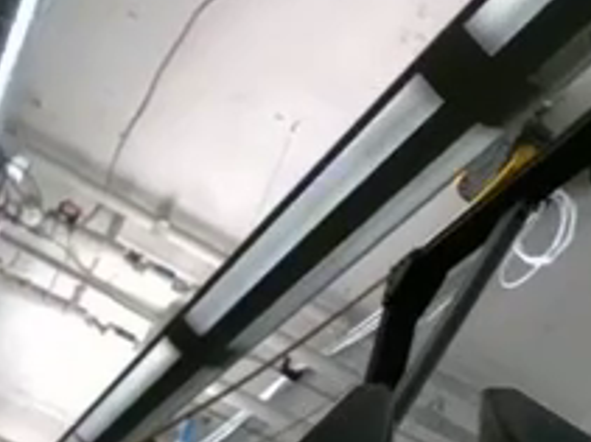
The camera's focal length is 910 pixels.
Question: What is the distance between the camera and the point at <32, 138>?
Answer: 3.37 m

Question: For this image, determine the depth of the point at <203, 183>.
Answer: 3.30 m

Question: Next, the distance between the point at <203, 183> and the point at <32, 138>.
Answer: 0.65 m

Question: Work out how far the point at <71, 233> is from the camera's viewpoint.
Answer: 3.63 m

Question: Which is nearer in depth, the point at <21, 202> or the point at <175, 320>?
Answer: the point at <175, 320>

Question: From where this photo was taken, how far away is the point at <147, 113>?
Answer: 3.12 m

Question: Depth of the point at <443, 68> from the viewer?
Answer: 1.65 m

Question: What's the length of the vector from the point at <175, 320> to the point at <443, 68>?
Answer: 1.38 m

